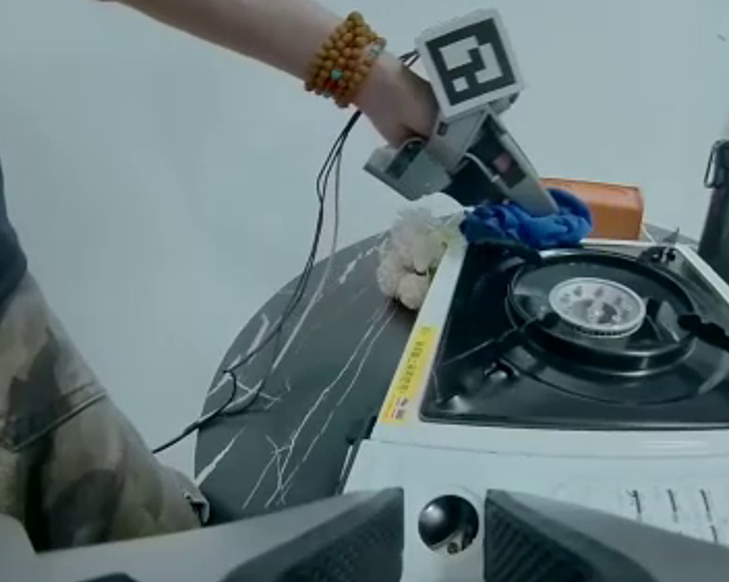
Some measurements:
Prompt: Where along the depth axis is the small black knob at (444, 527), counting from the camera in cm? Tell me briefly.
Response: Estimated at 9.0 cm.

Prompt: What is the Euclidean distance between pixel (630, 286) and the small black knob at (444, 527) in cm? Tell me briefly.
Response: Approximately 21.7 cm.

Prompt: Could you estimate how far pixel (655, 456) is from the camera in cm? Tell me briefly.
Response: That's 7.9 cm.

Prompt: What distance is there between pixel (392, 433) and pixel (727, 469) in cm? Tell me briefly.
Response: Just about 15.2 cm.

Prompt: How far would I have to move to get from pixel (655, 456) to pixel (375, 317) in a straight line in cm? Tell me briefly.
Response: They're about 32.2 cm apart.

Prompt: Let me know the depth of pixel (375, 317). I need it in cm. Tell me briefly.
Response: Maybe 38.3 cm.

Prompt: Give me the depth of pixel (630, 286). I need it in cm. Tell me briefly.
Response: Roughly 18.2 cm from the viewpoint.

